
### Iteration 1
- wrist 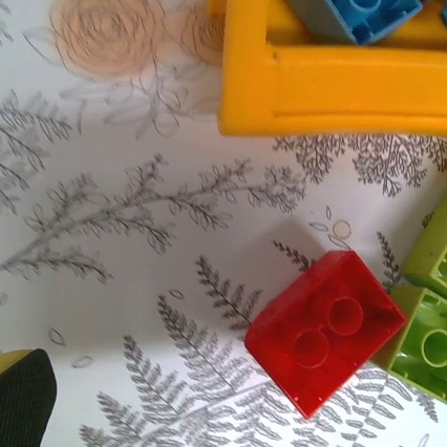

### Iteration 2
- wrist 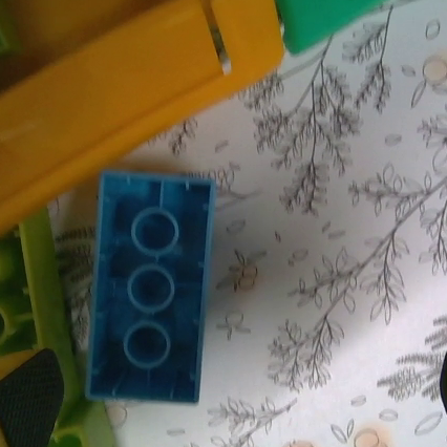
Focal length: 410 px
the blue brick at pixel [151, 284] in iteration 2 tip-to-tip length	63 mm
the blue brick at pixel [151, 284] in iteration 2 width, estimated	31 mm
